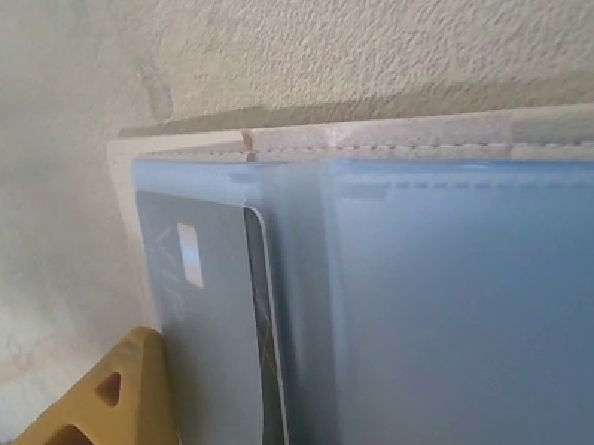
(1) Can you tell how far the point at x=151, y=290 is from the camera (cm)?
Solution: I'd estimate 13.1 cm.
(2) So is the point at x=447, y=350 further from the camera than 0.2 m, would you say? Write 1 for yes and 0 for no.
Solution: 0
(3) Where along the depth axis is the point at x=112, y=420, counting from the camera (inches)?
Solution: 4.1 in from the camera.
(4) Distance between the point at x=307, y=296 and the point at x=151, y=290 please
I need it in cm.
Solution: The distance is about 5.5 cm.
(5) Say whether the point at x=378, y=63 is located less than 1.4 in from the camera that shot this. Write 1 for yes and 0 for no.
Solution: 0
